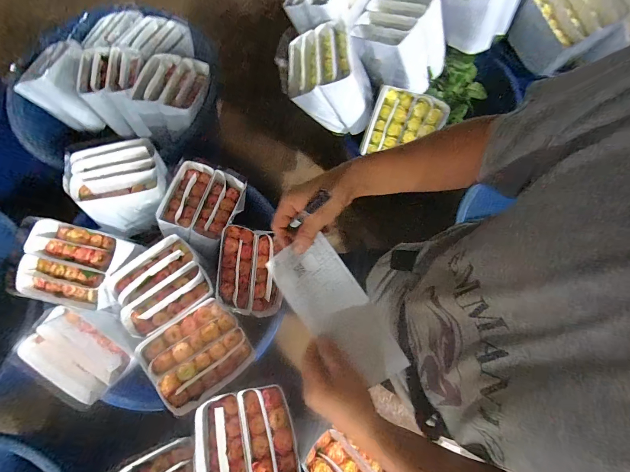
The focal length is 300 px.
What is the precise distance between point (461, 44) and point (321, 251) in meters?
0.89

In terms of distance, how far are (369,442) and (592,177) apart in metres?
0.32

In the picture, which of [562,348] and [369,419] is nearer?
[562,348]

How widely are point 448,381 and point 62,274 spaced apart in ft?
2.81

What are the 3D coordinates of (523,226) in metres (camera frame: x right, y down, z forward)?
(0.171, -0.008, 0.247)

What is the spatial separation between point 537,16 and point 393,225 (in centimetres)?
76.4

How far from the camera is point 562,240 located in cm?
21.3

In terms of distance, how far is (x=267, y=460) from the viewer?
595 mm

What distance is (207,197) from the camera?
0.84 m

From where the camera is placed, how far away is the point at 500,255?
25.8 centimetres

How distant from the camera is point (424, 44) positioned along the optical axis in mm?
847

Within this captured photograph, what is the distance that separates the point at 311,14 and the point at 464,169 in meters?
0.69

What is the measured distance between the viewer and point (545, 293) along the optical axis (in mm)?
215

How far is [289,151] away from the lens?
4.812ft

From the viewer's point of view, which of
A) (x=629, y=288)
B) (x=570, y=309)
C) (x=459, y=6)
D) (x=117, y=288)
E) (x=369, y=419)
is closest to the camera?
(x=629, y=288)

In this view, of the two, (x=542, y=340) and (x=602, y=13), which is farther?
(x=602, y=13)

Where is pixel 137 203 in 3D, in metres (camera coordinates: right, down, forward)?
(-0.448, -0.081, 0.760)

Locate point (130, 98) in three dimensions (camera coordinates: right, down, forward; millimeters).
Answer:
(-535, -398, 871)

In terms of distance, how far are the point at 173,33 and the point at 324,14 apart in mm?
581

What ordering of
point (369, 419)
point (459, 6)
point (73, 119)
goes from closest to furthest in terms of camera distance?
1. point (369, 419)
2. point (459, 6)
3. point (73, 119)

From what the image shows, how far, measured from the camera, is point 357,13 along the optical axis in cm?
84.2

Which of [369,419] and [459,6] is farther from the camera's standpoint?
[459,6]

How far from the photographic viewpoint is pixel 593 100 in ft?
0.73
